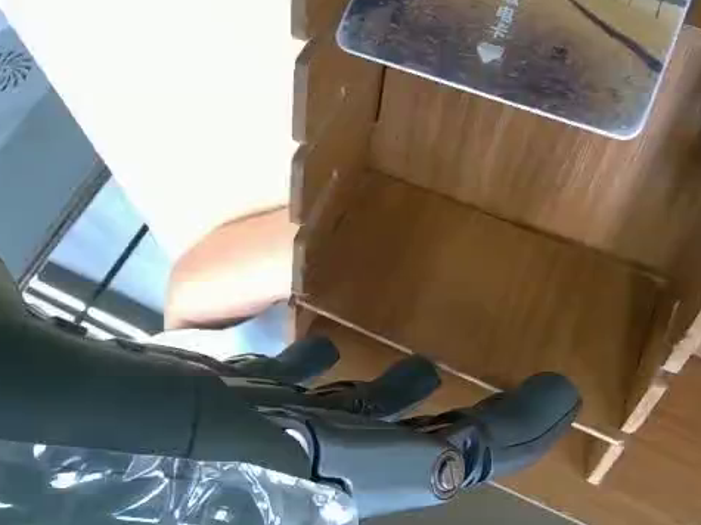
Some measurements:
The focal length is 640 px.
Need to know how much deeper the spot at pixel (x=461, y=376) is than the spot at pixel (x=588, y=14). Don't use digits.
seven centimetres
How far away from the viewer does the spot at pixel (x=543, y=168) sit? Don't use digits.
nineteen centimetres
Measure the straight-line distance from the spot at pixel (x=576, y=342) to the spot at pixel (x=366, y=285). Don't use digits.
seven centimetres
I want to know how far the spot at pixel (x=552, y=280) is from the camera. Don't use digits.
nineteen centimetres
